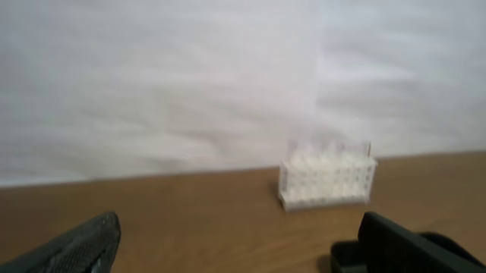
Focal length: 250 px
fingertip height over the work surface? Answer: About 234 millimeters
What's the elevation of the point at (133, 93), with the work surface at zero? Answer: About 196 millimeters
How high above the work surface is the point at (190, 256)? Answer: About 0 millimeters
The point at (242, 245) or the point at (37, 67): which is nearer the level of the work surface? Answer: The point at (242, 245)
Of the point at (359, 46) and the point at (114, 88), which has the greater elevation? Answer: The point at (359, 46)
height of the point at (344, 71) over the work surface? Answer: About 234 millimeters
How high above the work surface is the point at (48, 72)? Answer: About 244 millimeters
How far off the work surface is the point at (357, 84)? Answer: About 201 millimeters
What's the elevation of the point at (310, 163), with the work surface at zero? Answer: About 89 millimeters
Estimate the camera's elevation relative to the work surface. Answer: About 302 millimeters
